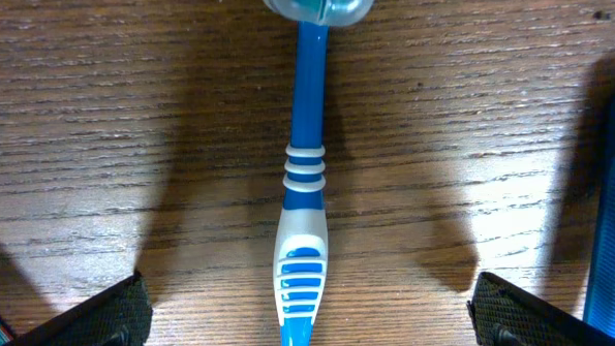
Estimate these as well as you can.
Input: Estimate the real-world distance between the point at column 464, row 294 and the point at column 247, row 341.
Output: 7.0 centimeters.
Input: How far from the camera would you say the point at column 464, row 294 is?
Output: 10.0 centimeters.
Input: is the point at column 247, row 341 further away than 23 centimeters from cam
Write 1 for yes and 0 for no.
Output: 0
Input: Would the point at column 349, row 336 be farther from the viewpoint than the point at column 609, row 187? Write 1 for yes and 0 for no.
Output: 1
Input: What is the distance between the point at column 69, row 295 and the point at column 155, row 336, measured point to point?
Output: 2.8 centimeters.
